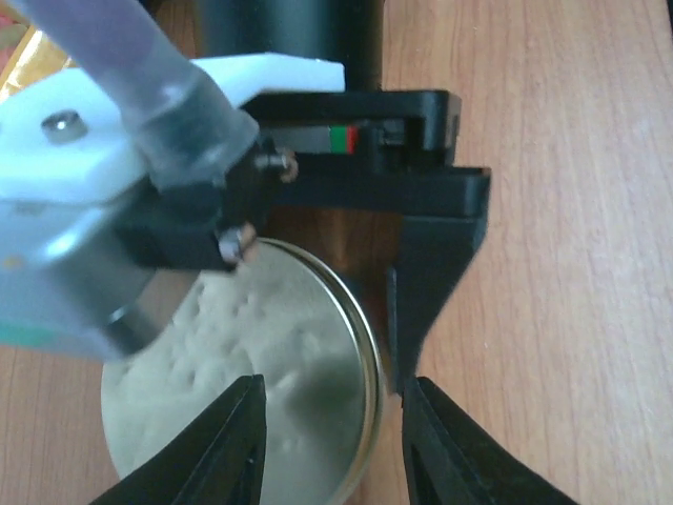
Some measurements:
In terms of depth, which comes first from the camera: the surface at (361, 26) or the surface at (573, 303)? the surface at (361, 26)
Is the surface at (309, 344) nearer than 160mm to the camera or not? yes
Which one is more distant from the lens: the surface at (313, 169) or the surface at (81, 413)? the surface at (81, 413)
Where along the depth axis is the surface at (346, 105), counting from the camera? approximately 93mm
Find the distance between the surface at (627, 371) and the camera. approximately 139mm
